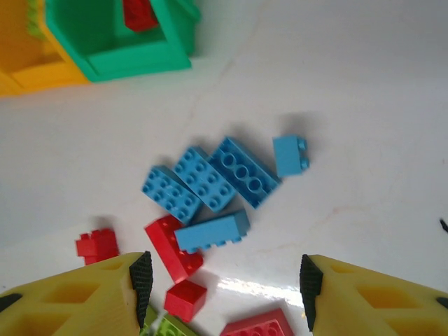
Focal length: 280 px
Operator: Could the gripper sweep through the whole left half of the photo and hit the green container at 89,28?
Robot: yes
Operator: If this photo were cropped to just its right half, would most of the green container at 89,28 survive the crop?
Robot: no
